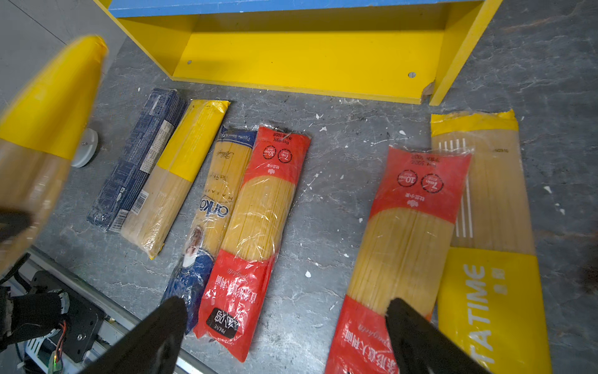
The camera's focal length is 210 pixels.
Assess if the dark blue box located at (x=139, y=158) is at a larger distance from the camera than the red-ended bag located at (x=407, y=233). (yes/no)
Yes
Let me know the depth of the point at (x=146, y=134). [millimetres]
I'd estimate 382 mm.
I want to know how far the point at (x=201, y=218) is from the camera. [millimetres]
The depth is 308 mm.
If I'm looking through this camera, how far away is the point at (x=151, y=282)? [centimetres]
Somewhere near 34.1 cm.
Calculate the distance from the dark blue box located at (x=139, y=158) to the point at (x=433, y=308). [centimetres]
It comes to 47.0 cm.
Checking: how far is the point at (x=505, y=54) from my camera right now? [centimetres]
Close to 28.5 cm.
